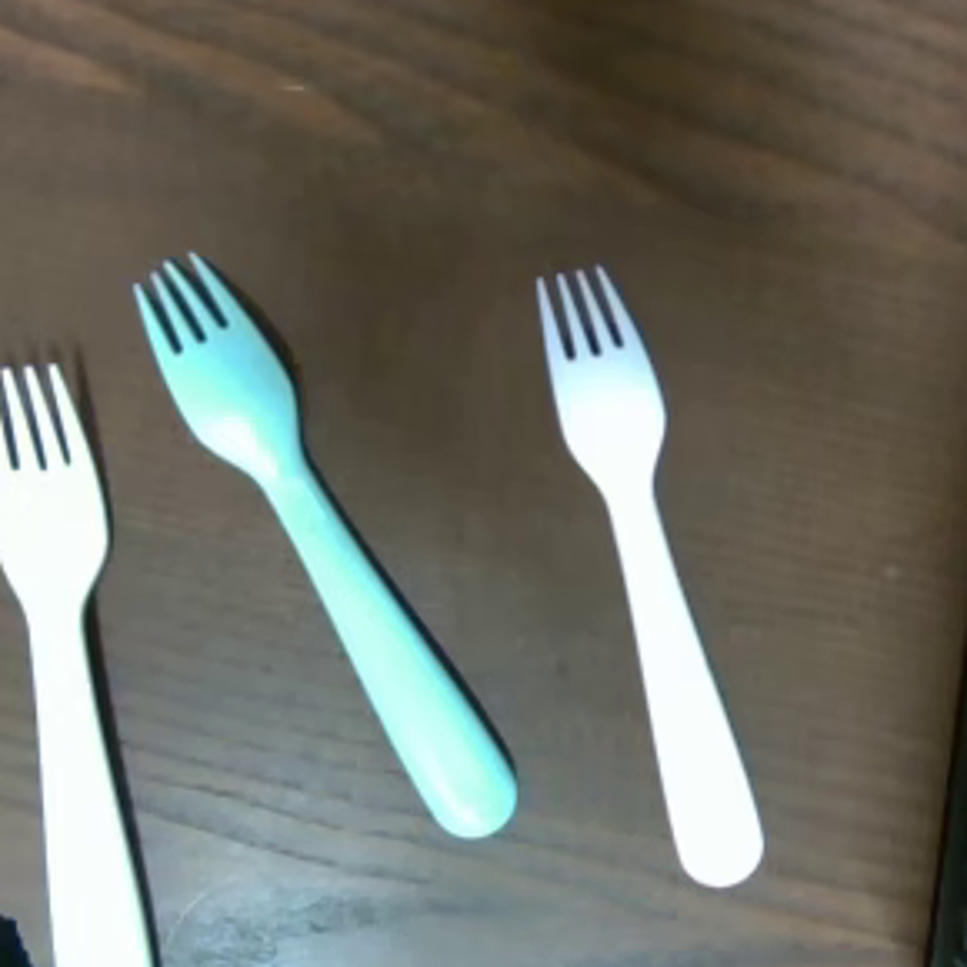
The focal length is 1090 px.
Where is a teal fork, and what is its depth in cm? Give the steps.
Position in the image: (225, 371)
Opposite edges: (163, 269), (484, 835)
Size in the image = √((484 - 163)² + (835 - 269)²) = 651 px
True size ≈ 15.9 cm
Distance = focal length × true size / size in the image = 1090 × 15.9 / 651 = 26.6 cm
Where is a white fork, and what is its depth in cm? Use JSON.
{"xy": [45, 488], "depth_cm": 25.9}
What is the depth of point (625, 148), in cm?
27.3
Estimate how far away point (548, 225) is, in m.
0.271
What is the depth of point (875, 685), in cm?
28.2
